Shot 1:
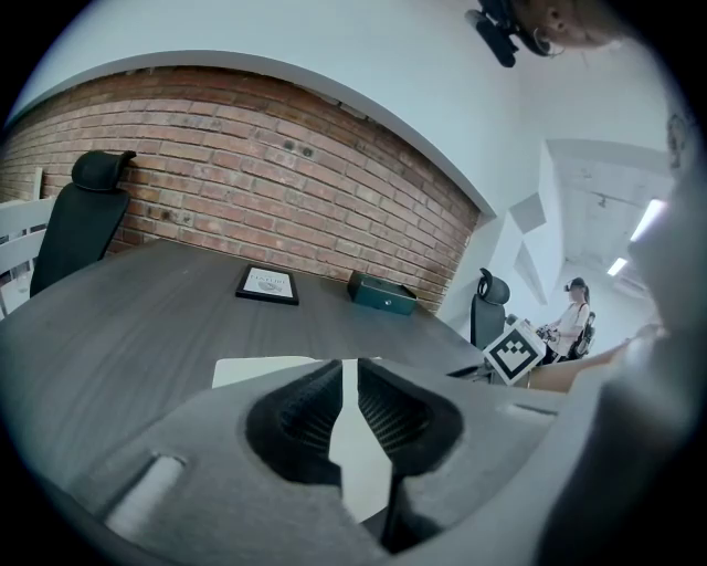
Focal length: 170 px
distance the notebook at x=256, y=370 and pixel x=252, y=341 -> It comes to 7.4 cm.
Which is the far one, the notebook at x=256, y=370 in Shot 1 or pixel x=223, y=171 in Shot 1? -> Pixel x=223, y=171 in Shot 1 lies farther out.
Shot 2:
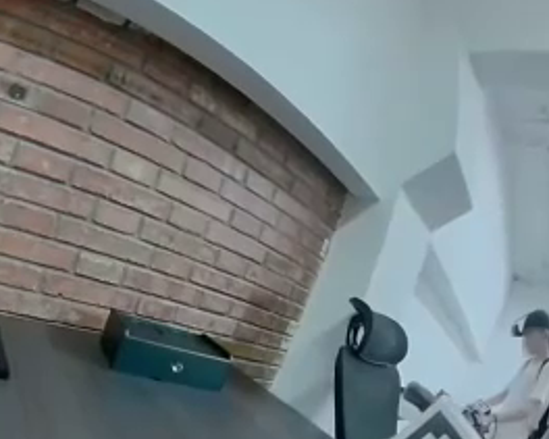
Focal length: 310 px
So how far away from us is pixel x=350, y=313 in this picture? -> Around 111.0 cm.
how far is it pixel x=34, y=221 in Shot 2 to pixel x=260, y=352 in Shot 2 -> Roughly 83.5 cm.
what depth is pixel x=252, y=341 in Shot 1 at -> Roughly 24.4 cm.
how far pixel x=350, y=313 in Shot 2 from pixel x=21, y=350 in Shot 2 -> Around 100.6 cm, point to point.
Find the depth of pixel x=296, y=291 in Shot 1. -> It's roughly 45.4 cm from the lens.
